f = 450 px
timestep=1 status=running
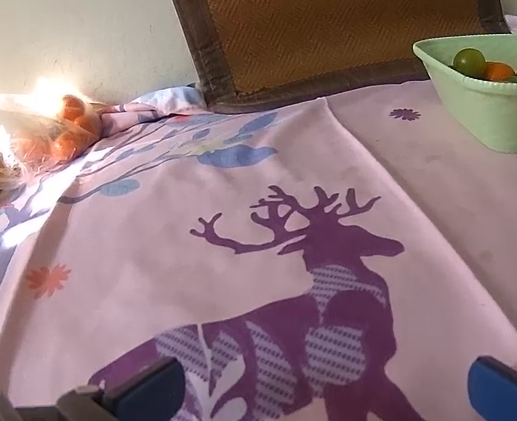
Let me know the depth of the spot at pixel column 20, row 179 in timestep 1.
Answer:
Estimated at 41.1 cm.
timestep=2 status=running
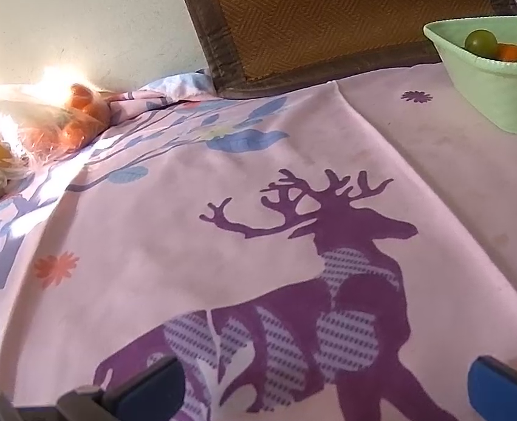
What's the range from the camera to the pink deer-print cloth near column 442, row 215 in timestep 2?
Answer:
Roughly 20.4 cm from the viewpoint.
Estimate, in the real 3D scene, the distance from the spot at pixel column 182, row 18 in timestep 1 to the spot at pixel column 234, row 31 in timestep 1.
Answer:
Close to 6.2 cm.
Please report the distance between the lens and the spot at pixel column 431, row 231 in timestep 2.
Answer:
The spot at pixel column 431, row 231 in timestep 2 sits about 20.0 cm away.
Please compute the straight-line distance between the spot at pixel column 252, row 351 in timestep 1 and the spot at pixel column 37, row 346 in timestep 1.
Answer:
I'd say 12.0 cm.
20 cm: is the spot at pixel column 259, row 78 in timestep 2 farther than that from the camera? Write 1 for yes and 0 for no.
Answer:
1
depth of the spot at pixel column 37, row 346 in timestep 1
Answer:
About 21.1 cm.
